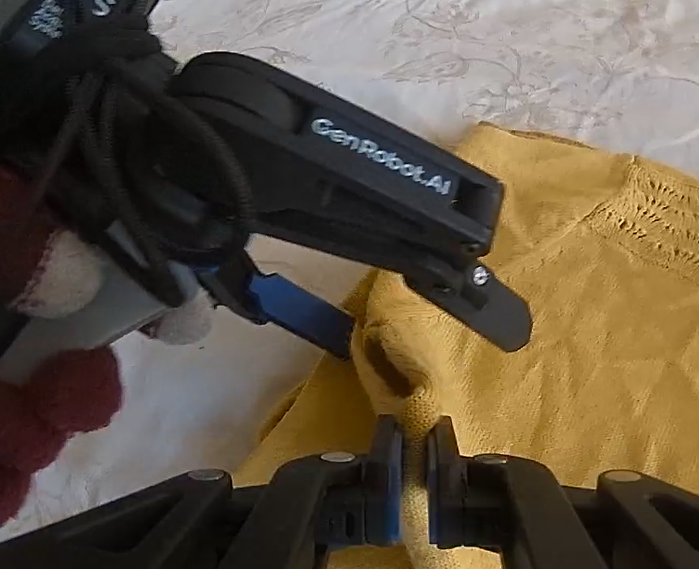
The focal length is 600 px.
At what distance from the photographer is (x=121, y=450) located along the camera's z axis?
26.7 centimetres

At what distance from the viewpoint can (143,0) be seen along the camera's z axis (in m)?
0.129

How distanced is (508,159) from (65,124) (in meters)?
0.250

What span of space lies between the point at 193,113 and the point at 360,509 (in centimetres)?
8.5

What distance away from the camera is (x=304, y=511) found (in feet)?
0.264

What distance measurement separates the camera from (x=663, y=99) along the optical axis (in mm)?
328

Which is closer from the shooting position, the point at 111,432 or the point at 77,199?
the point at 77,199

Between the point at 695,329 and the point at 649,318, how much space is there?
21 millimetres

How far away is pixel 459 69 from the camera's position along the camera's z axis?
390 millimetres

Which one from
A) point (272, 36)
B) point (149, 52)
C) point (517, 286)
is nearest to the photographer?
point (149, 52)

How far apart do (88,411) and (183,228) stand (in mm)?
53

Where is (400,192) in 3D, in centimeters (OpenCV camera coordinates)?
(1.1, -2.1, 13.4)

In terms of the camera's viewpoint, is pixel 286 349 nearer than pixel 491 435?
No

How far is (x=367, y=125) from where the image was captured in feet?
0.430

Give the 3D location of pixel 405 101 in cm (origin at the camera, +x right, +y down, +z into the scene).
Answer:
(3.4, -11.7, 37.3)

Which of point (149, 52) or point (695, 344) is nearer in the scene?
point (149, 52)

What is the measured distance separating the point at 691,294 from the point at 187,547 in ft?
0.786

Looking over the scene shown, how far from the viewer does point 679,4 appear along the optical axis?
40.8cm

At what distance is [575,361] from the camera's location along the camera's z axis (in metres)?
0.234

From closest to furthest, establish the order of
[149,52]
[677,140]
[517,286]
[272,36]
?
[149,52] < [517,286] < [677,140] < [272,36]

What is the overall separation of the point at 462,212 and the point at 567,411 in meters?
0.120

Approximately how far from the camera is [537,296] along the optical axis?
0.258m

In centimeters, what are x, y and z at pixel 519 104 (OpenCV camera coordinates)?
(10.3, -11.2, 35.1)
